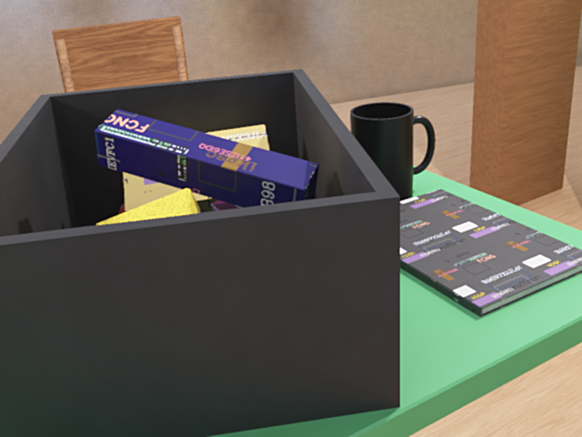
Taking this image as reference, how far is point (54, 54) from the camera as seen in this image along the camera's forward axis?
371.6cm

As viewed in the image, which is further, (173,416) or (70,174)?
(70,174)

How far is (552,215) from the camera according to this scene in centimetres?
263.7

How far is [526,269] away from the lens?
0.653 meters

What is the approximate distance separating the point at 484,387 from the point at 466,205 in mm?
300

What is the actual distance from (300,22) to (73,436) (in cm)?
383.7

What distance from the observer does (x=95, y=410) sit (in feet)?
1.526

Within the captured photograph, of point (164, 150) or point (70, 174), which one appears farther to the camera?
point (70, 174)

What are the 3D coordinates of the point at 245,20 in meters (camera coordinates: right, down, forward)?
(-0.269, -1.160, 3.960)

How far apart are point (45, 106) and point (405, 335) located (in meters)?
0.448

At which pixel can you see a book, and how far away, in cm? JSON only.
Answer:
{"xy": [479, 252], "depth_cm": 69.1}

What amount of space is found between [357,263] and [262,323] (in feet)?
0.250

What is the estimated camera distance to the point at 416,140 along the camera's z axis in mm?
3562

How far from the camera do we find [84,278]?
0.424 metres

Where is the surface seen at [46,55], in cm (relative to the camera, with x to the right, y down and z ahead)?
(-134.1, -89.6, 370.7)

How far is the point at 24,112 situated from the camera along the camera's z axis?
12.416 ft

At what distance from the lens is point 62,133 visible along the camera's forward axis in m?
0.772

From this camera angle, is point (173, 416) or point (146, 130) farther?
point (146, 130)
